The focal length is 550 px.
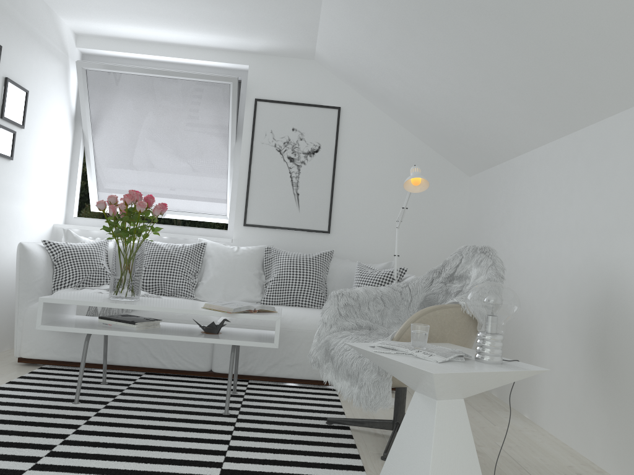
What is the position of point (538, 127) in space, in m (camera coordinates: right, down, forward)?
(1.28, -0.63, 3.17)

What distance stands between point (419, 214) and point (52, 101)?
3.04m

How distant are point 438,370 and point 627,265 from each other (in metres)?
1.25

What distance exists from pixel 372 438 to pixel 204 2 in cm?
297

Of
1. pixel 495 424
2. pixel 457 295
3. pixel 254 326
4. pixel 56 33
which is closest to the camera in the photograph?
pixel 457 295

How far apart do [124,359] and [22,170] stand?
155 cm

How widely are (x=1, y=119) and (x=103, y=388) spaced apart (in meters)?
1.84

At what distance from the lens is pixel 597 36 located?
2215 mm

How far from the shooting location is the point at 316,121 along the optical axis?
461 cm

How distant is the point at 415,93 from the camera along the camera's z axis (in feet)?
12.7

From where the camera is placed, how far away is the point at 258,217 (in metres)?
4.56

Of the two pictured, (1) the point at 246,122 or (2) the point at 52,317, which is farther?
(1) the point at 246,122

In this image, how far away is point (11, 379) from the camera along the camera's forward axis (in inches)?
121

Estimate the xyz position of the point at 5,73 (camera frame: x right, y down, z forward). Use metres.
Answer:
(-1.98, -1.04, 3.49)

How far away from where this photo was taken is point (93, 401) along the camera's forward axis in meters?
2.80

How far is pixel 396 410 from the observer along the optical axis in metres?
2.64

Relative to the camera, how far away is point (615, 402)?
240 centimetres

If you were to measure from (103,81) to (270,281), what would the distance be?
7.18 feet

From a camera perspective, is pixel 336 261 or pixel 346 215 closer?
pixel 336 261

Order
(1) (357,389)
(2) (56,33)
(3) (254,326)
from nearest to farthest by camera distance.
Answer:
1. (1) (357,389)
2. (3) (254,326)
3. (2) (56,33)

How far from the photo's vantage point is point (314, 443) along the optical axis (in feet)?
8.01

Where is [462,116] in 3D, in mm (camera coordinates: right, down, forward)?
(984, -816, 3704)

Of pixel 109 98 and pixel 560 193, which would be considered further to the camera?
pixel 109 98
